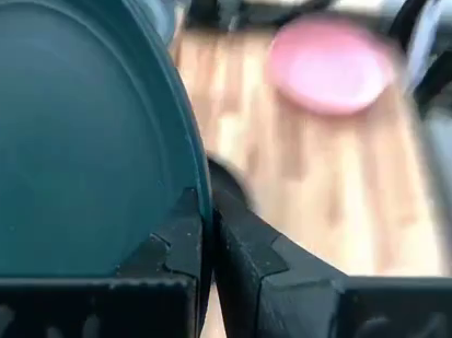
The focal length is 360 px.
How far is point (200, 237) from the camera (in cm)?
7.3
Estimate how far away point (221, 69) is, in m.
0.630
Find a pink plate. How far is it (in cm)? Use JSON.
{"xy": [331, 66], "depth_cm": 63.8}
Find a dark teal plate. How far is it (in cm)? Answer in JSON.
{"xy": [29, 156], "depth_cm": 14.8}
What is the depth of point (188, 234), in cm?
7.3
